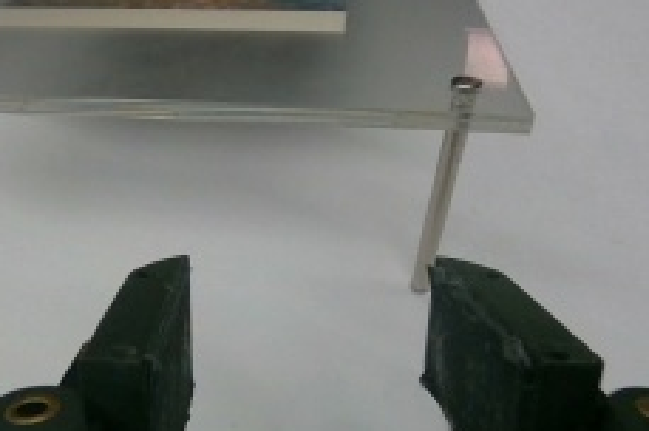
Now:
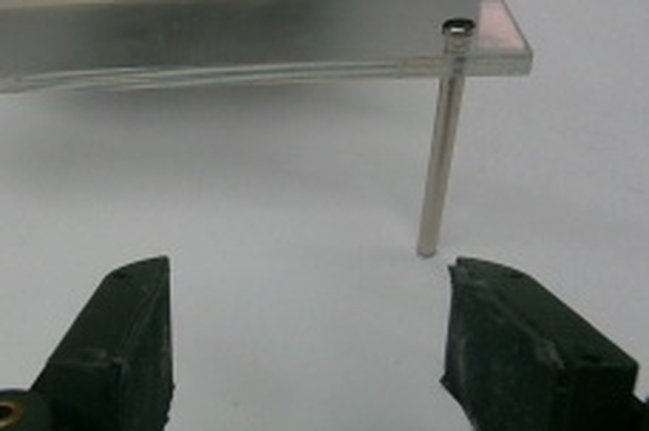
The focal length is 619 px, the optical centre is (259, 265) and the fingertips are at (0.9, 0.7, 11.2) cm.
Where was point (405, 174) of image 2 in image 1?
[402, 213]
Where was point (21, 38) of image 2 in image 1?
[43, 63]
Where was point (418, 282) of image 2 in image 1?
[409, 315]
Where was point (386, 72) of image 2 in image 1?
[396, 122]
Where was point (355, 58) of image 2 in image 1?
[367, 107]
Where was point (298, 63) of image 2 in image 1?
[315, 110]
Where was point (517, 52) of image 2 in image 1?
[519, 112]
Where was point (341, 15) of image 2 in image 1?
[353, 61]
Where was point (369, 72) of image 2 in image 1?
[380, 121]
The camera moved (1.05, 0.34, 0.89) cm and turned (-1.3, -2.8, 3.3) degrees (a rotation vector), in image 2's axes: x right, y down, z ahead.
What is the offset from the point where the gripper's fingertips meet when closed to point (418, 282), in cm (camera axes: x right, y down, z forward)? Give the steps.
In image 1: (409, 315)
Lens distortion: small
With the camera's turn undone = (409, 315) rotated by (1.3, 2.8, -3.3) degrees = (443, 292)
Parallax in x = 443 − 418 = 25 px
Pixels from centre = 443 − 259 = 184 px
Depth = (focal length × move right − pixels from centre × move ahead) / parallax = (619 × 1.05 − 184 × 0.89) / 25 = (649.95 − 163.76) / 25 = 486.19 / 25 = 19.4 cm
Right of the camera = (x − centre x) × depth / focal length = (418 − 259) × 19.4 / 619 = 5.0 cm
Down from the camera = (y − centre y) × depth / focal length = (282 − 265) × 19.4 / 619 = 0.5 cm
Offset = (right, down, depth) − fingertips = (5.0, 0.5, 19.4) − (0.9, 0.7, 11.2) = (4.1, -0.2, 8.2) cm
Between the fingers? no
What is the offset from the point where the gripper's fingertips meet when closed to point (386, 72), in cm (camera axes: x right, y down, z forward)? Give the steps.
In image 1: (396, 122)
Lens distortion: small
With the camera's turn undone = (396, 122) rotated by (1.3, 2.8, -3.3) degrees = (420, 97)
Parallax in x = 420 − 386 = 34 px
Pixels from centre = 420 − 259 = 161 px
Depth = (focal length × move right − pixels from centre × move ahead) / parallax = (619 × 1.05 − 161 × 0.89) / 34 = (649.95 − 143.29) / 34 = 506.66 / 34 = 14.9 cm
Right of the camera = (x − centre x) × depth / focal length = (386 − 259) × 14.9 / 619 = 3.1 cm
Down from the camera = (y − centre y) × depth / focal length = (72 − 265) × 14.9 / 619 = -4.6 cm
Offset = (right, down, depth) − fingertips = (3.1, -4.6, 14.9) − (0.9, 0.7, 11.2) = (2.2, -5.3, 3.7) cm
Between the fingers? no
